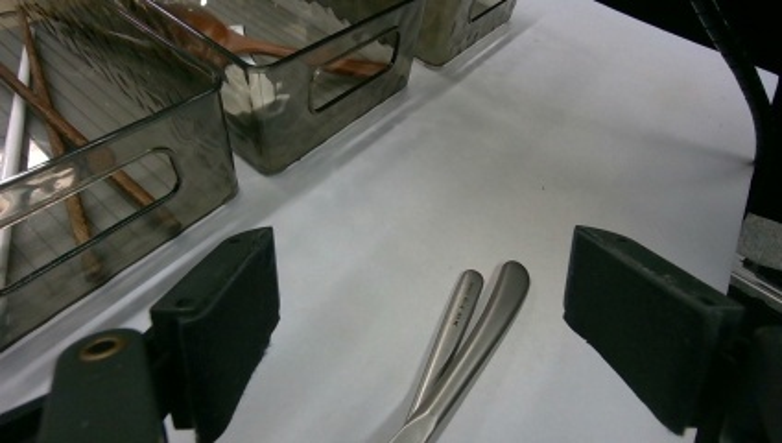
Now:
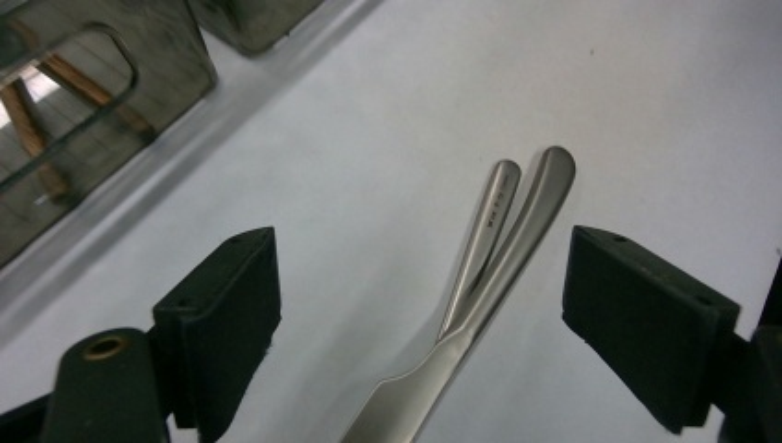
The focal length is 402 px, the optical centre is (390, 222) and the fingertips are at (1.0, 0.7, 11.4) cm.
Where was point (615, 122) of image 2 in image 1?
[562, 244]
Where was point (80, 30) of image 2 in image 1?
[148, 152]
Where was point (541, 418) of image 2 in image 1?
out of view
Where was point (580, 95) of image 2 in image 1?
[533, 221]
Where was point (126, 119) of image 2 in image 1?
[160, 216]
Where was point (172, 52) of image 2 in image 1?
[208, 169]
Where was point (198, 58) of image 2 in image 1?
[226, 174]
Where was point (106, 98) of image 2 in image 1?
[149, 201]
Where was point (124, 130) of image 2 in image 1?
[156, 225]
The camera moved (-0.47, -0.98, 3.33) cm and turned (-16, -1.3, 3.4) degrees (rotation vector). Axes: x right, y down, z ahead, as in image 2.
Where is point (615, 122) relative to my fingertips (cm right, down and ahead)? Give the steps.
In image 1: (562, 244)
Lens distortion: small
Without the rotation = (562, 244) rotated by (16, 1.3, -3.4) degrees = (576, 119)
Parallax in x = 576 − 615 = -39 px
Pixels from centre = 576 − 390 = 186 px
Depth = (focal length × move right − pixels from centre × move ahead) / parallax = (402 × (-0.47) − 186 × 3.33) / (-39) = (-188.94 − 619.38) / (-39) = -808.32 / (-39) = 20.7 cm
Right of the camera = (x − centre x) × depth / focal length = (615 − 390) × 20.7 / 402 = 11.6 cm
Down from the camera = (y − centre y) × depth / focal length = (122 − 222) × 20.7 / 402 = -5.1 cm
From the fingertips = (right, down, depth) − fingertips = (11.6, -5.1, 20.7) − (1.0, 0.7, 11.4) = (10.6, -5.8, 9.3) cm
Between the fingers? no
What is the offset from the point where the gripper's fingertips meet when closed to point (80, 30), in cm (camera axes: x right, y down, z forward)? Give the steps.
In image 1: (148, 152)
Lens distortion: small
Without the rotation = (148, 152) rotated by (16, 1.3, -3.4) degrees = (132, 45)
Parallax in x = 132 − 80 = 52 px
Pixels from centre = 132 − 390 = -258 px
Depth = (focal length × move right − pixels from centre × move ahead) / parallax = (402 × (-0.47) − (-258) × 3.33) / 52 = (-188.94 − (-859.14)) / 52 = 670.2 / 52 = 12.9 cm
Right of the camera ≈ -10.1 cm
Down from the camera ≈ -6.2 cm
From the fingertips = (right, down, depth) − fingertips = (-10.1, -6.2, 12.9) − (1.0, 0.7, 11.4) = (-11.1, -6.9, 1.5) cm
Between the fingers? no
